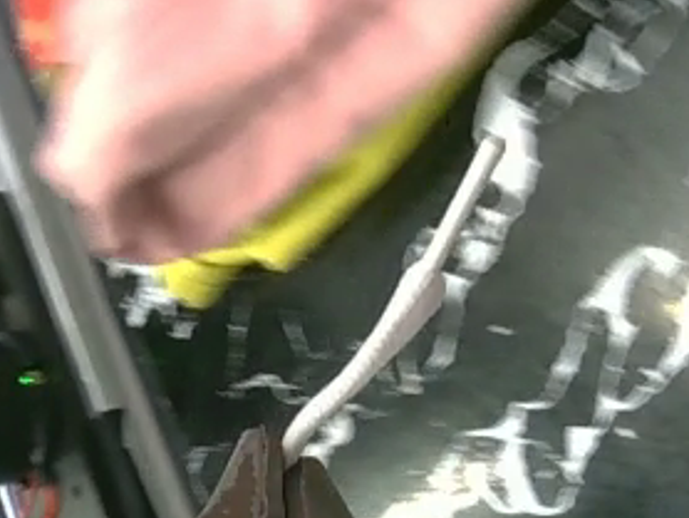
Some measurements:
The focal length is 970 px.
Compute the depth difference, the spot at pixel 53,219 minus the spot at pixel 603,410. (in cm) Round it. -> 20 centimetres
Compute the depth difference, the spot at pixel 246,263 minus the spot at pixel 105,201. (in cm) Round it. -> 7 centimetres
Compute the depth difference, the spot at pixel 152,301 minus the spot at pixel 588,45. (in cm) Round it. -> 14 centimetres
Say the depth of the spot at pixel 504,164. (in cm) Round it. -> 23 centimetres
Straight-line distance, the spot at pixel 53,219 to the spot at pixel 603,410 (cm)? Round it. -> 28 centimetres
